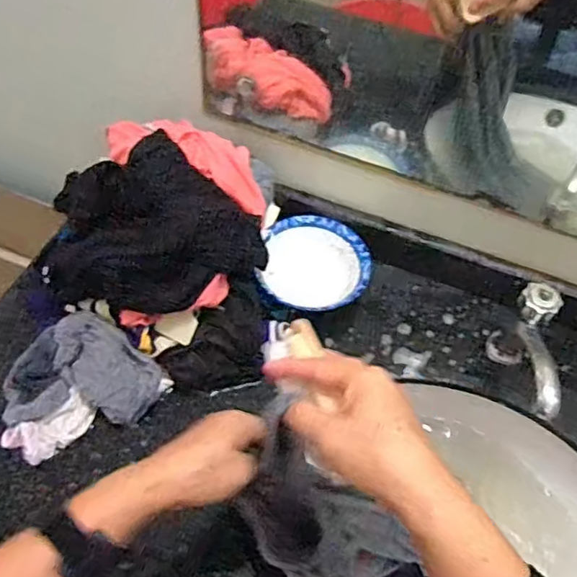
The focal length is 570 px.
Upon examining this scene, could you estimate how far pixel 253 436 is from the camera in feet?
1.41

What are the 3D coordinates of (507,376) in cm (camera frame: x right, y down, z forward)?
(25.5, 10.3, 66.6)

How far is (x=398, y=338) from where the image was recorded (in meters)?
0.69

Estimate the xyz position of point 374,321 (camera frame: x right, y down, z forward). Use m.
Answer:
(0.105, 0.042, 0.700)

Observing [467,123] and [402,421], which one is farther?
[467,123]

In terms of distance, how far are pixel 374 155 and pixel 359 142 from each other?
0.03 meters

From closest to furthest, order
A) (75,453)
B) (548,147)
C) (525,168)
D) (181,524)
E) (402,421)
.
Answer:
(402,421) < (181,524) < (75,453) < (525,168) < (548,147)

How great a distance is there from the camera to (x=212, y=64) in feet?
2.31

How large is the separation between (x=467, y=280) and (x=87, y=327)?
17.99 inches

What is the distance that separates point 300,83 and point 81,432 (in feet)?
1.57

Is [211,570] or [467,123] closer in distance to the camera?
[211,570]

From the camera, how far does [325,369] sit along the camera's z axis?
1.256 feet

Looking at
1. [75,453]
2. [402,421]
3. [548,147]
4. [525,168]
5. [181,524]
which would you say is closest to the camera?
[402,421]

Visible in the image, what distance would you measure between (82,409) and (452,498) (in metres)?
0.42

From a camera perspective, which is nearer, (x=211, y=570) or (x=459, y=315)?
(x=211, y=570)

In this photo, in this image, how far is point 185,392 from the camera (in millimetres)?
618

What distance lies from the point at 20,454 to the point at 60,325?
139 millimetres

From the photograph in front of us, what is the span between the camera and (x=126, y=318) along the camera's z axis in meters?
0.61

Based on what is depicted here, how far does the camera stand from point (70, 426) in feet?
1.92

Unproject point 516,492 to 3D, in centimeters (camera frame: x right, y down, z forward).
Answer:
(27.7, 24.8, 68.6)

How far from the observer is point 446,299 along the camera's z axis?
72.0 centimetres

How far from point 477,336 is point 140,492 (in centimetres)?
46.1

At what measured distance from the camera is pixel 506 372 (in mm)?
669
